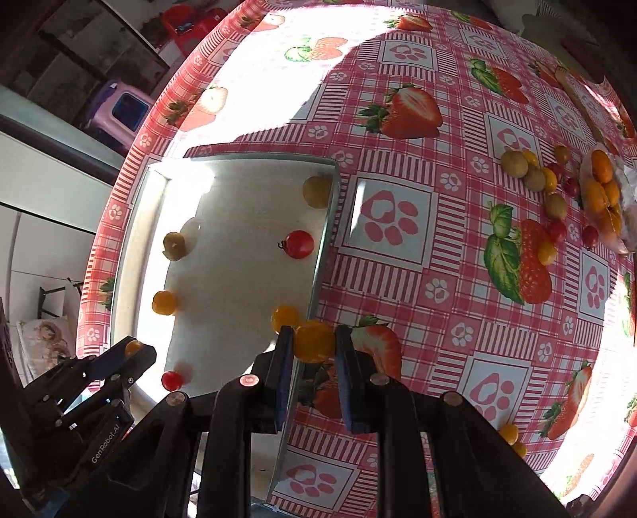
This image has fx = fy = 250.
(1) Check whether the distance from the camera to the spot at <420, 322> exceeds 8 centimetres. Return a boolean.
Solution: True
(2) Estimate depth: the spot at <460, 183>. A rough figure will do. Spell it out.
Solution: Seventeen centimetres.
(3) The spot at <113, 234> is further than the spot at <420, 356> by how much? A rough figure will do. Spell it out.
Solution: Five centimetres.
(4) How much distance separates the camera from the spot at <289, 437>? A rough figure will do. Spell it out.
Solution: Eighteen centimetres.
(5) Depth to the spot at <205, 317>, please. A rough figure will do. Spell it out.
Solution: Twenty centimetres.
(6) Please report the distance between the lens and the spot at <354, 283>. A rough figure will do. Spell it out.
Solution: Eighteen centimetres.
